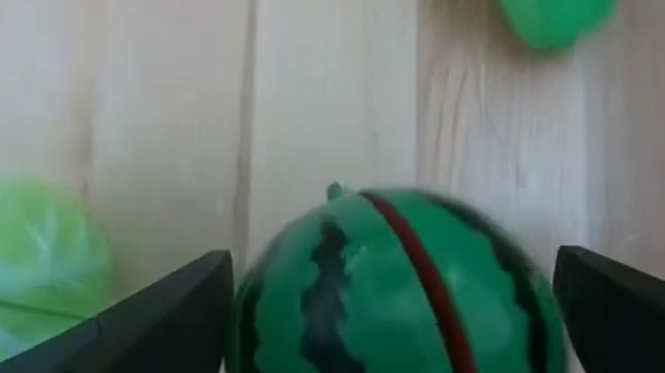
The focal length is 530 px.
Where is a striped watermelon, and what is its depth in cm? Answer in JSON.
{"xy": [391, 328], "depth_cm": 7.6}
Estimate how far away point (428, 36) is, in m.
0.137
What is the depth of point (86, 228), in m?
0.116
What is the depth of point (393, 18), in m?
0.138
